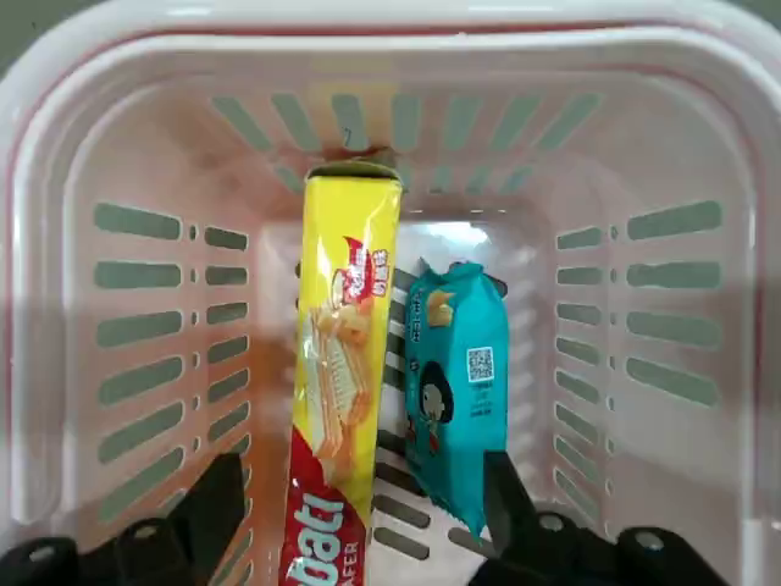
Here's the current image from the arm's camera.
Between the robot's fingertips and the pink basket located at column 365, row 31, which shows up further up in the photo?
The pink basket located at column 365, row 31
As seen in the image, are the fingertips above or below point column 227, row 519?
Above
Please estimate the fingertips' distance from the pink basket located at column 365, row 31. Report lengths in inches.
4.9 in
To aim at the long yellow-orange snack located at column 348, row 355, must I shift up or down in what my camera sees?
Up
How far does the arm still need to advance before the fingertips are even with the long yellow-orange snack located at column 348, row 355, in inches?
0.3 in
